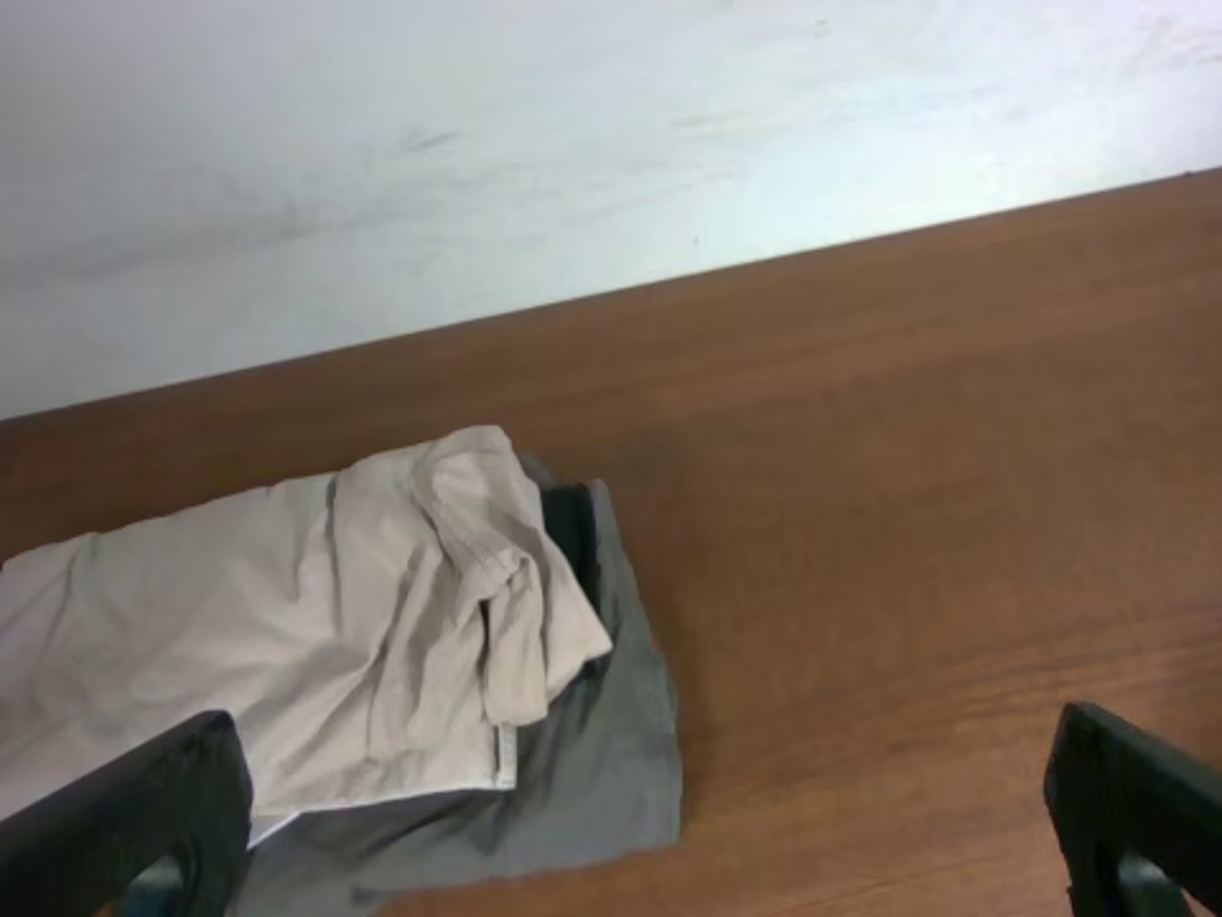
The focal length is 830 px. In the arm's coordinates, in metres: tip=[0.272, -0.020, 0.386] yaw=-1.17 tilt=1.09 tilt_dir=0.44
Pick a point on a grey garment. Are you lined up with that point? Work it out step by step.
Grey garment: at (586, 811)
Going straight down, the gripper lands: below the image
Error right in the image ≈ -0.059 m
Error up in the image ≈ 0.075 m
Image right, in the arm's axes = (cos(yaw), sin(yaw)) = (cos(-1.17), sin(-1.17)) = (0.390, -0.921)
Image up, in the arm's axes = (-sin(yaw), cos(yaw)) = (0.921, 0.390)
Move = error right · image right + error up · image up = -0.059 · (0.390, -0.921) + 0.075 · (0.921, 0.390) = (0.046, 0.084) m
Goal = tip + move = (0.272, -0.020) + (0.046, 0.084) = (0.318, 0.064) m
Distance to move = √(0.046² + 0.084²) = 0.096 m
Lined up (within 0.02 m)? 0.096 ≥ 0.02, so no
